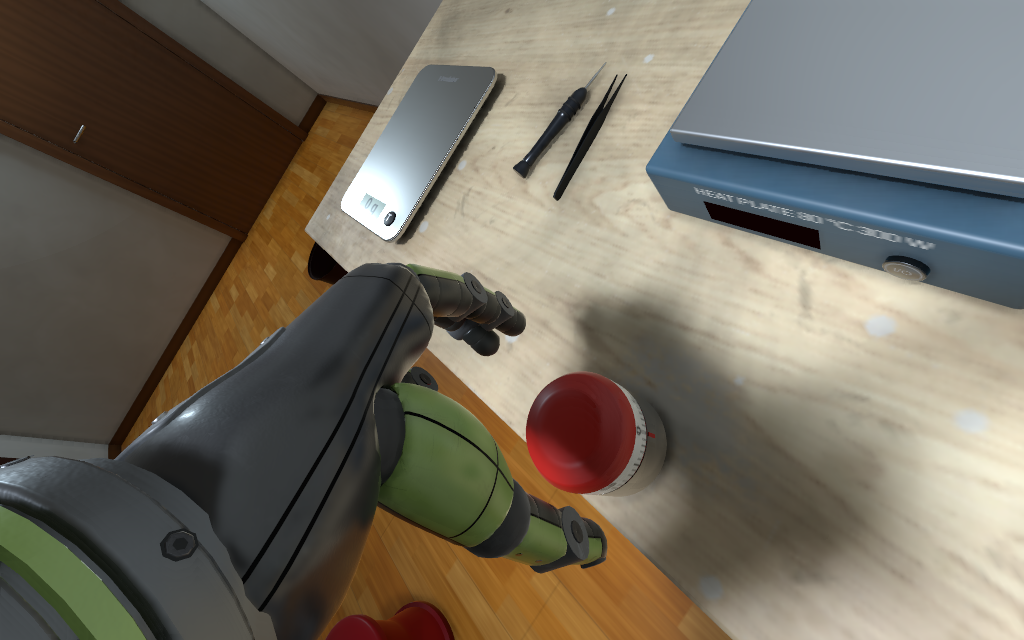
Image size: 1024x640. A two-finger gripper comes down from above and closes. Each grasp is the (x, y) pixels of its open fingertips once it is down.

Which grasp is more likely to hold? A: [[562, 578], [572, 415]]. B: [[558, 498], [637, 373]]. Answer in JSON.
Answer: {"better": "B", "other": "finger_hits_object"}

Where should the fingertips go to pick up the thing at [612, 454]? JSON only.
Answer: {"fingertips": [[578, 513], [617, 364]]}

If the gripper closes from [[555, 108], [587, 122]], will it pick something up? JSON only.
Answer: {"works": true}

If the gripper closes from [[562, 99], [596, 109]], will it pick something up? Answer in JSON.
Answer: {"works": true}

